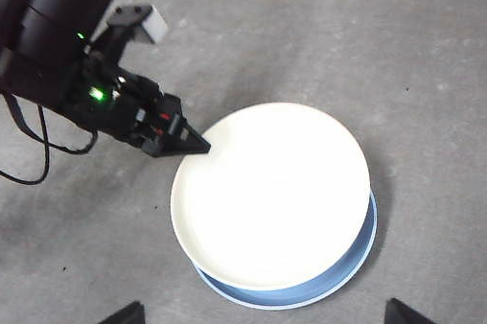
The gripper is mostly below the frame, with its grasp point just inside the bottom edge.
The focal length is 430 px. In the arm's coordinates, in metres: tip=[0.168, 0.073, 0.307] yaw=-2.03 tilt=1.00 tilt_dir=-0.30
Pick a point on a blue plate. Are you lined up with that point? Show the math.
Blue plate: at (329, 284)
Going straight down, the gripper lands: below the image
Offset right in the image ≈ 0.000 m
Offset up in the image ≈ 0.131 m
Image right, in the arm's axes = (cos(yaw), sin(yaw)) = (cos(-2.03), sin(-2.03)) = (-0.443, -0.896)
Image up, in the arm's axes = (-sin(yaw), cos(yaw)) = (0.896, -0.443)
Move = offset right · image right + offset up · image up = 0.000 · (-0.443, -0.896) + 0.131 · (0.896, -0.443) = (0.117, -0.058) m
New position = tip + move = (0.168, 0.073) + (0.117, -0.058) = (0.285, 0.015) m
Distance to move = √(0.117² + (-0.058)²) = 0.131 m
Lined up (within 0.02 m)? 0.131 ≥ 0.02, so no
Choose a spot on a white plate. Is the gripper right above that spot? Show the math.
White plate: at (268, 194)
Going straight down, the gripper lands: below the image
Offset right in the image ≈ -0.049 m
Offset up in the image ≈ 0.214 m
Image right, in the arm's axes = (cos(yaw), sin(yaw)) = (cos(-2.03), sin(-2.03)) = (-0.443, -0.896)
Image up, in the arm's axes = (-sin(yaw), cos(yaw)) = (0.896, -0.443)
Move = offset right · image right + offset up · image up = -0.049 · (-0.443, -0.896) + 0.214 · (0.896, -0.443) = (0.213, -0.051) m
New position = tip + move = (0.168, 0.073) + (0.213, -0.051) = (0.381, 0.022) m
Distance to move = √(0.213² + (-0.051)²) = 0.219 m
Lined up (within 0.02 m)? 0.219 ≥ 0.02, so no
